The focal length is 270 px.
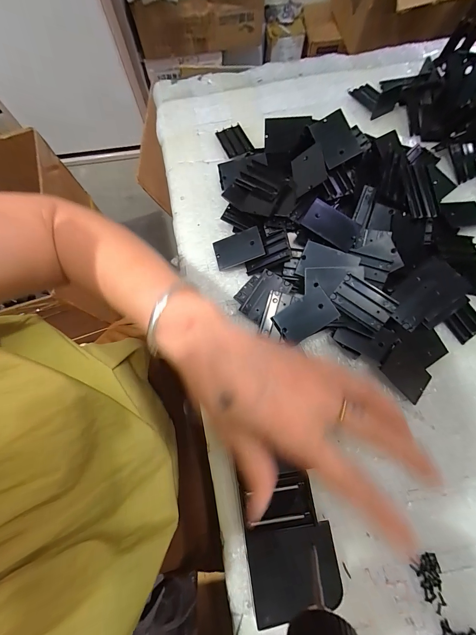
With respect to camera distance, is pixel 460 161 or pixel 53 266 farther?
pixel 460 161

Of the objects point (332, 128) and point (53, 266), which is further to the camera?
point (332, 128)

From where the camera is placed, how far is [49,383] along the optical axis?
7.30 inches

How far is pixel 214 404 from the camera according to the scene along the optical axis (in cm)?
15.6

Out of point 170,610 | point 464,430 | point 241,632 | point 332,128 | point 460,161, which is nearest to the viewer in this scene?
point 241,632

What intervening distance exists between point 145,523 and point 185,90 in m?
0.530

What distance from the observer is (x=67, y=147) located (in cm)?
188.1

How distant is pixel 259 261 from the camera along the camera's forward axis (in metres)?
0.295

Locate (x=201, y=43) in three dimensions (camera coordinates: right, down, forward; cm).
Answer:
(-15.4, -114.7, 111.7)

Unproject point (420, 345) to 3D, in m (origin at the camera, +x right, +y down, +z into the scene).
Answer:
(0.186, 0.028, 0.272)

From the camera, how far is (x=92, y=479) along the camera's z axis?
18.9cm

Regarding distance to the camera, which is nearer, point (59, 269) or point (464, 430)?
point (59, 269)

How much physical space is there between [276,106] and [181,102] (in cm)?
13.4

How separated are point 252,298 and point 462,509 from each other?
27.4cm

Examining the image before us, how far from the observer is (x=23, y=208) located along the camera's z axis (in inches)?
8.26

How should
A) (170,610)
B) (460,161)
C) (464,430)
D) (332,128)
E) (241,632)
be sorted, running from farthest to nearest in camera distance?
(170,610) > (460,161) > (332,128) > (464,430) > (241,632)

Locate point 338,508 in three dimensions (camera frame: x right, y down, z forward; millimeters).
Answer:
(91, 175, 244)

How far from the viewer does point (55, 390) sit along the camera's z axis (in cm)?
18.7

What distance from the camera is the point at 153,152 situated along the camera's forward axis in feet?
2.510

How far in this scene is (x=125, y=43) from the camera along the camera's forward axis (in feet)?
3.510

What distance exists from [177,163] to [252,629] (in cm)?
49.1

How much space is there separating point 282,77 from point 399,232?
303 mm

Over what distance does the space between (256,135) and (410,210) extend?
0.798 feet
